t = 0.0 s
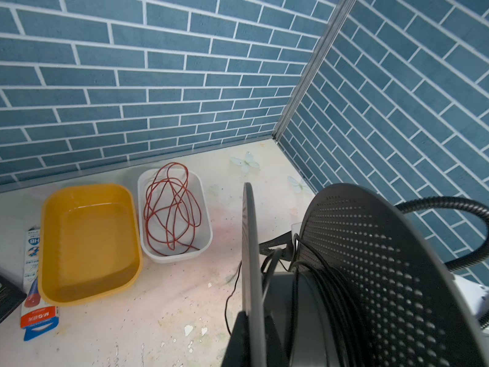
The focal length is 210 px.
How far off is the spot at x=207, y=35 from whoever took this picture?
524 mm
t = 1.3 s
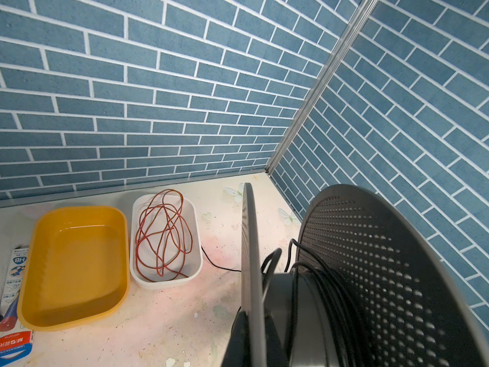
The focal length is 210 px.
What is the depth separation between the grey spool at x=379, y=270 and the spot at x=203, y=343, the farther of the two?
368 mm
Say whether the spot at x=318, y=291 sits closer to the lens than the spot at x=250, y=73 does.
Yes
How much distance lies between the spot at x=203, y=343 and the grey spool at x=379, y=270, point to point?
509 mm
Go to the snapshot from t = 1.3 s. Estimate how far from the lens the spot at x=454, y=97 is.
528 mm
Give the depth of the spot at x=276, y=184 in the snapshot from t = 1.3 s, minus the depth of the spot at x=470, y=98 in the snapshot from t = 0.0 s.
560 mm
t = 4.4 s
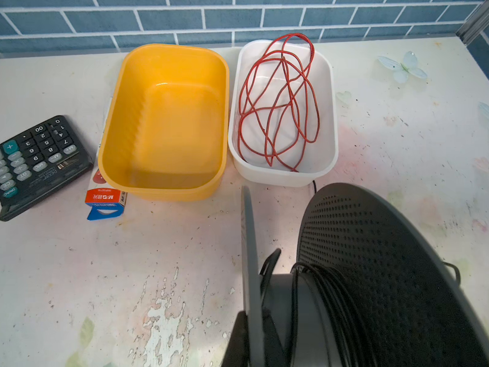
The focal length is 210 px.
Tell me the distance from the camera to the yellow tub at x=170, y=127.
376 mm
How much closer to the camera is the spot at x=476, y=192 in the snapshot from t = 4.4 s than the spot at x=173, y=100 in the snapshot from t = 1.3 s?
199 mm
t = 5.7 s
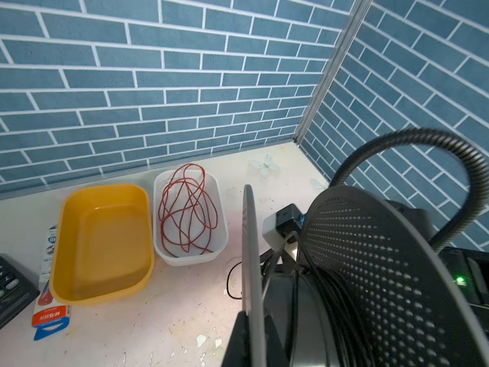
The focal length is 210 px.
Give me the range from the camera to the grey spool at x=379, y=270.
91 mm
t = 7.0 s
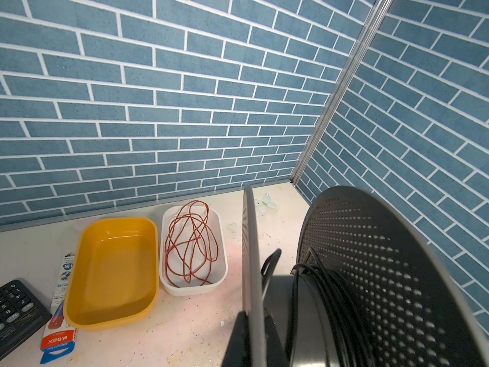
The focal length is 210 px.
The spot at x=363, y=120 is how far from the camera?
739 mm
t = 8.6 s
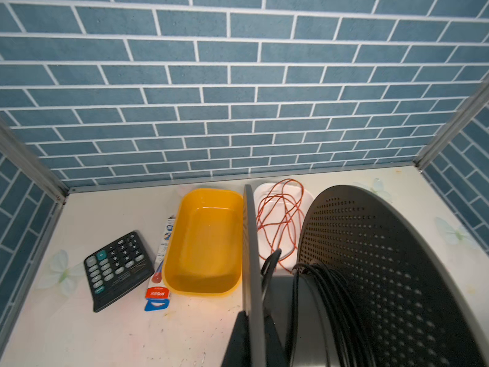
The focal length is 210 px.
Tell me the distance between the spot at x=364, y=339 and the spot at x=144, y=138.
588 mm
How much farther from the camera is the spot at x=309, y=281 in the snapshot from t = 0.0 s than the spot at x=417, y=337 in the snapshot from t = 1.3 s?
58 mm
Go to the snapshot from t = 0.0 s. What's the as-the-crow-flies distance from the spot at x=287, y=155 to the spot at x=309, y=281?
919 mm
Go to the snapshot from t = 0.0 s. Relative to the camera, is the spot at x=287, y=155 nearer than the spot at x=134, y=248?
No
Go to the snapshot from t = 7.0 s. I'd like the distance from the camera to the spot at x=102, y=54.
436 mm
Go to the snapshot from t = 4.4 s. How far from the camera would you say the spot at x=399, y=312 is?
79 mm
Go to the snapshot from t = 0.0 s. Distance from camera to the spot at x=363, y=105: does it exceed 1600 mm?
No
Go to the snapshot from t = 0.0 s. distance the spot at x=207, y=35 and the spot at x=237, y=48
98 mm
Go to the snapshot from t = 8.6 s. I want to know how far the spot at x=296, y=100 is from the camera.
529 mm
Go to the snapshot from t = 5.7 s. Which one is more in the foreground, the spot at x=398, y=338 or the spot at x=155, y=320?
The spot at x=398, y=338
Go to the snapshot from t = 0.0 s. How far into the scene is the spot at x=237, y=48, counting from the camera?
593 mm
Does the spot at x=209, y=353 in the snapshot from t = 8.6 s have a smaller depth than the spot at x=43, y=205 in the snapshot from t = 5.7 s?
Yes
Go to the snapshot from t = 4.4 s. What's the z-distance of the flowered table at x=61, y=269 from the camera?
282 mm
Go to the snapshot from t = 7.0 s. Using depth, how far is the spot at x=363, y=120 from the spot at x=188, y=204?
665 mm
